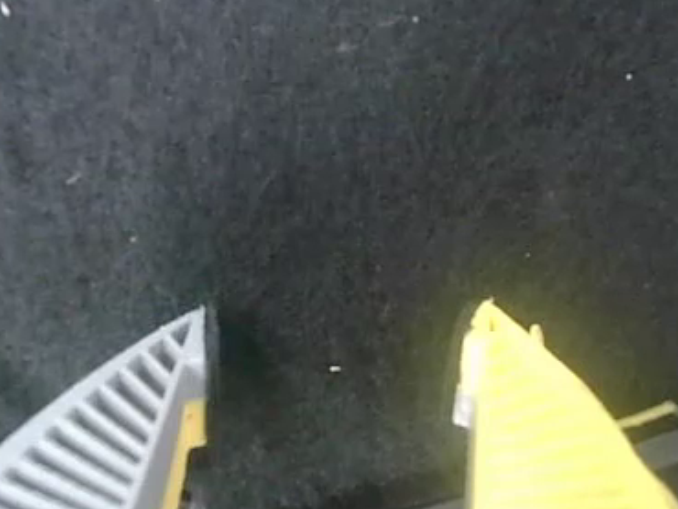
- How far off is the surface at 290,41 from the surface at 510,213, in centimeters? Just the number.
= 4.0
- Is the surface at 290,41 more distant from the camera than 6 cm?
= yes
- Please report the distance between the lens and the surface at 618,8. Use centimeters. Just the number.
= 11.6
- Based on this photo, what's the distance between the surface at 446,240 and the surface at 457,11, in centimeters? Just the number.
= 3.2
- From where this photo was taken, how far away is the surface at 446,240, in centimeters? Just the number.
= 12.1
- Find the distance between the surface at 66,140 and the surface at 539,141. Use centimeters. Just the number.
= 6.6
